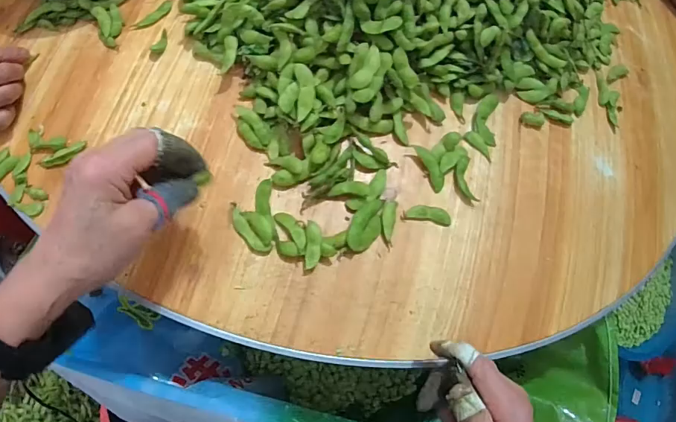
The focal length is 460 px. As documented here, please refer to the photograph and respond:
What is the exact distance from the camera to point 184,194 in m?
0.291

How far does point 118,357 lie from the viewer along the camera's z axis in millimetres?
435

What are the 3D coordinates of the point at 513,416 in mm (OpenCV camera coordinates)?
(132, 137, 283)

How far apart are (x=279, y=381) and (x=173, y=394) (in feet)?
0.586

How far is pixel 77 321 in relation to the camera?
0.296m

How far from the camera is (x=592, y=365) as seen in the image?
475mm

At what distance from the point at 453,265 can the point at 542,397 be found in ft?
0.809

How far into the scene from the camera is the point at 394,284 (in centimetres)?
37.7

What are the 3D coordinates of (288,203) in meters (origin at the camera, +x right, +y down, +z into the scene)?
(-0.042, -0.006, 0.385)

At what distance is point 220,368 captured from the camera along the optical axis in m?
0.475

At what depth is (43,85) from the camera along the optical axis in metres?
0.387

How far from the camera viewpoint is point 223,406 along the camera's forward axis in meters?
0.348

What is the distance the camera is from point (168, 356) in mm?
455

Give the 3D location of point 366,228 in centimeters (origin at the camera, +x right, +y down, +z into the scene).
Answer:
(2.3, 1.4, 37.7)

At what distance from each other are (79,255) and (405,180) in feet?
0.906

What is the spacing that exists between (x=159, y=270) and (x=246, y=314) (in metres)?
0.082

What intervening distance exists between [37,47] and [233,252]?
1.075ft
